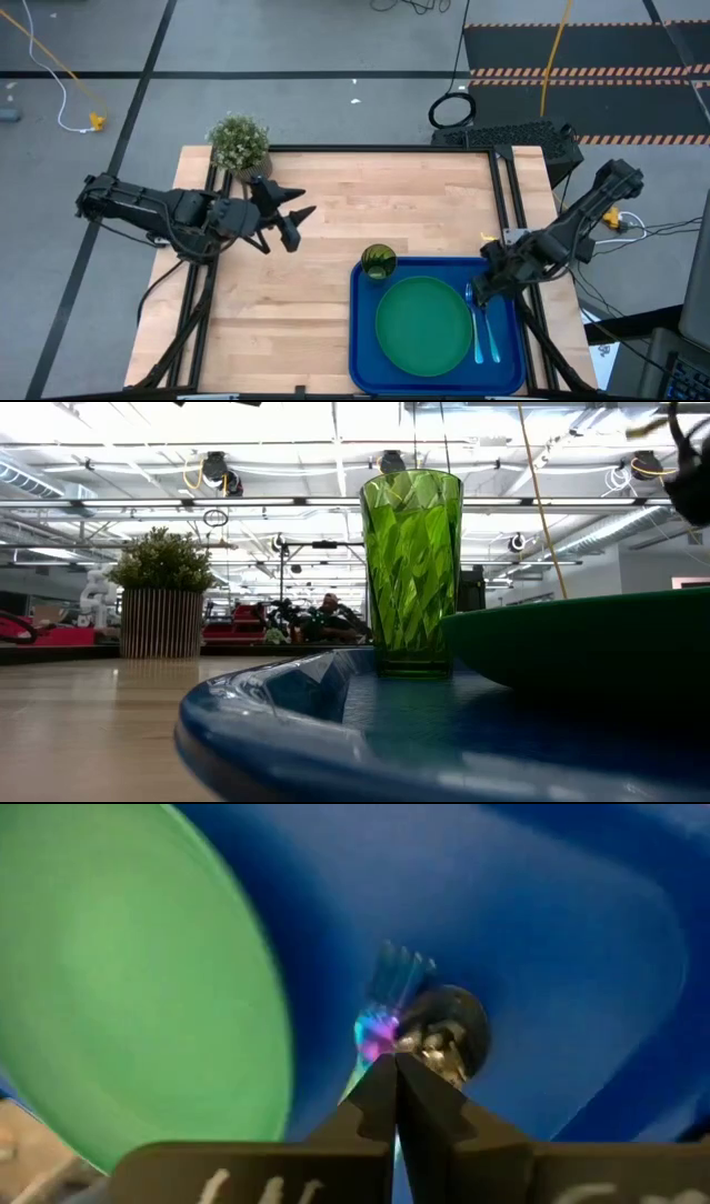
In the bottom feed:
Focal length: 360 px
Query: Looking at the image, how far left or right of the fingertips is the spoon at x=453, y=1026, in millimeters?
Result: 32mm right
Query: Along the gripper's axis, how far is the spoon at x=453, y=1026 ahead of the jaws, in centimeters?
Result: 4.9cm
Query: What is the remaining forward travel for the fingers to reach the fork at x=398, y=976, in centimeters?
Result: 7.1cm
